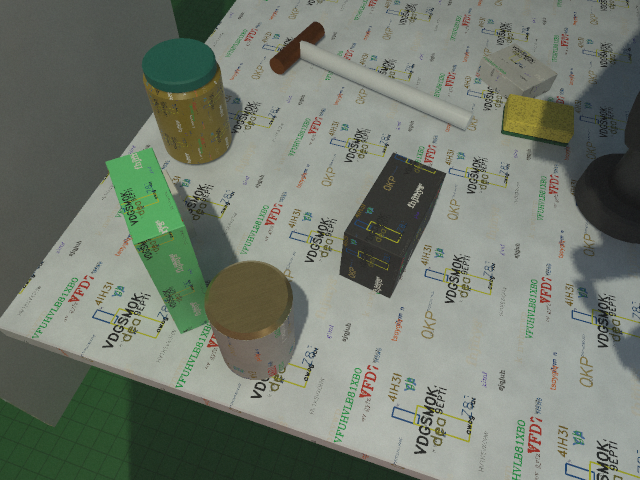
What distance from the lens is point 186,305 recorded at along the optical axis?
0.469m

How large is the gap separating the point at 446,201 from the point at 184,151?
32.9 centimetres

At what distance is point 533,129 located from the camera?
661mm

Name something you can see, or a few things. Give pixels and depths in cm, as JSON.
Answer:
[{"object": "can", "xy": [252, 318], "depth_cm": 40.2}, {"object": "box", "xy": [160, 236], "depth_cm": 37.4}]

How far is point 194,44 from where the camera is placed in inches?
22.27

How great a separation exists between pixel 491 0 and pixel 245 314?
75.3 centimetres

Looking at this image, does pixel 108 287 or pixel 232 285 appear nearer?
pixel 232 285

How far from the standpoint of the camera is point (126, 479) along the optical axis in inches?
47.71

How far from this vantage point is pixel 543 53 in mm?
784

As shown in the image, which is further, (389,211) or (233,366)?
(389,211)

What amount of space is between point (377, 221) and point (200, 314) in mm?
199

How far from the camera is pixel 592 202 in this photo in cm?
58.3

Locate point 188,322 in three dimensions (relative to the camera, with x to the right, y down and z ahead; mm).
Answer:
(-132, 83, 496)

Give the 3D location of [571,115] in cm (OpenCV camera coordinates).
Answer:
(33.9, -16.8, 66.8)

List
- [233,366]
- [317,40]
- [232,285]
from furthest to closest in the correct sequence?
[317,40] → [233,366] → [232,285]

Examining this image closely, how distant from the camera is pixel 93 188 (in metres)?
1.159

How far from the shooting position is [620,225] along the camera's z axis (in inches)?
22.34

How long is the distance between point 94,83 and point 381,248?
87.2 cm
